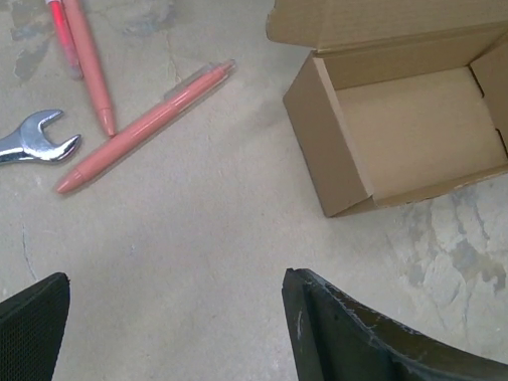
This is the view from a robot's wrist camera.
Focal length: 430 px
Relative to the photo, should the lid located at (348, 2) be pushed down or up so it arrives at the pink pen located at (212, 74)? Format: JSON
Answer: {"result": "down"}
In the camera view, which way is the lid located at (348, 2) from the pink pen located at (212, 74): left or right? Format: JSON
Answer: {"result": "right"}
